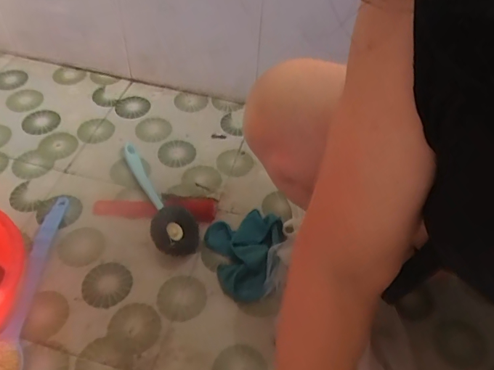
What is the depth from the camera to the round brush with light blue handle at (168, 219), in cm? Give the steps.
Edges: (130, 143), (167, 254)
Real size parallel to the image plane ≈ 20.6 cm
Apparent size = √((167 − 130)² + (254 − 143)²) = 117 px
Focal length ≈ 420 px
Depth = focal length × real size ÷ apparent size = 420 × 20.6 ÷ 117 = 73.9 cm
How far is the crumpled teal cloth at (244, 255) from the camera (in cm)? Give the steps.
Edges: (253, 209), (253, 302)
Real size parallel to the image plane ≈ 15.0 cm
Apparent size = 302 − 209 = 93 px
Depth = focal length × real size ÷ apparent size = 420 × 15.0 ÷ 93 = 67.7 cm
